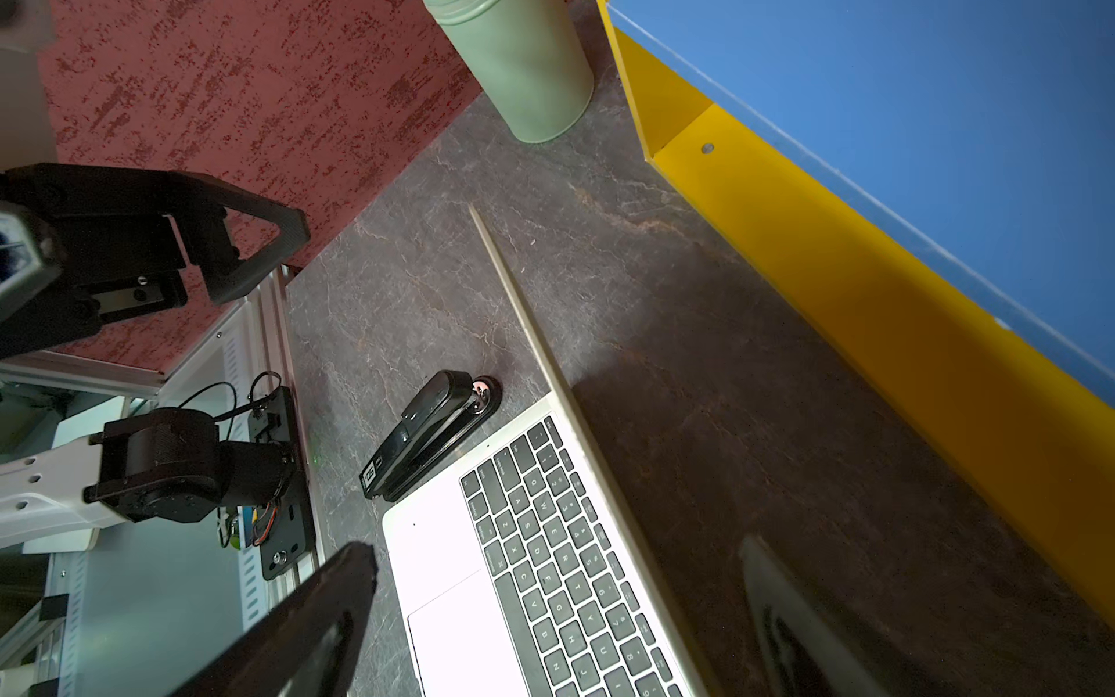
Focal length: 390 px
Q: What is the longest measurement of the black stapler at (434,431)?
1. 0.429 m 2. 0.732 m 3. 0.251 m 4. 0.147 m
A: 4. 0.147 m
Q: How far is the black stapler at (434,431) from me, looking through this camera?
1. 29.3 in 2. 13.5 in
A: 2. 13.5 in
